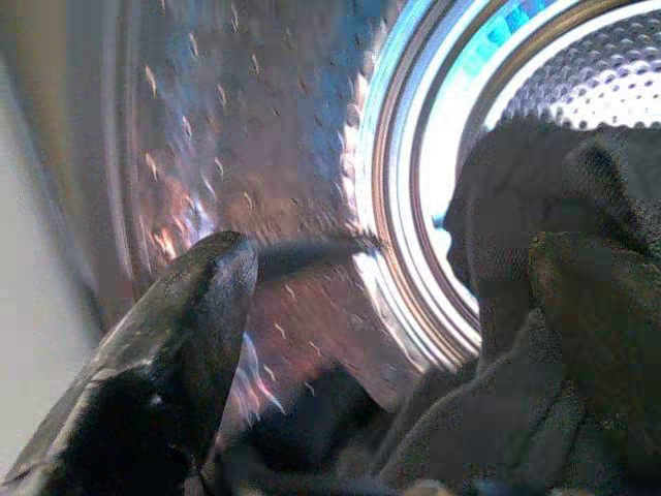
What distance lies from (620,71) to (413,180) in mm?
242

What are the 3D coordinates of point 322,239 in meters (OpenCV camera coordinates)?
(-0.013, -0.003, 0.506)

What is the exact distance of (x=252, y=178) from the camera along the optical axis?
42.6cm

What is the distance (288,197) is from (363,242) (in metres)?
0.114

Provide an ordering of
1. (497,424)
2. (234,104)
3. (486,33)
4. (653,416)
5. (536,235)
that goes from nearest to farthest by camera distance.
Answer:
(653,416), (497,424), (536,235), (234,104), (486,33)

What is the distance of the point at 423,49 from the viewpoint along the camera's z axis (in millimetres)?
474

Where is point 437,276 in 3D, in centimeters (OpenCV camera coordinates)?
(13.1, 4.4, 52.3)

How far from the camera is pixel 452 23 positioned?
18.28 inches

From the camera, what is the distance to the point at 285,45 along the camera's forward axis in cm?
38.7

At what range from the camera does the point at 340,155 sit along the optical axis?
49.9 cm

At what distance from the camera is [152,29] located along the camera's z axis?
283 millimetres

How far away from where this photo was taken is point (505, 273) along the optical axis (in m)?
0.116

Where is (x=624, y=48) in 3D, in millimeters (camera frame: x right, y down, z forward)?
(303, -201, 431)

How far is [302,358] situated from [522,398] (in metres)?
0.393

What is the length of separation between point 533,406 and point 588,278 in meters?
0.031

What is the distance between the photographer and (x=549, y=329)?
0.309 feet

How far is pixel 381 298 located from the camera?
520mm

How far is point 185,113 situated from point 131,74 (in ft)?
0.184

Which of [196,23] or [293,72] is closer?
[196,23]

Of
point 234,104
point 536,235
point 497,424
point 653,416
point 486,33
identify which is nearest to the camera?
point 653,416

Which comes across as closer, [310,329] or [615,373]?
[615,373]

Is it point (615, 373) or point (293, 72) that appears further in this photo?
point (293, 72)
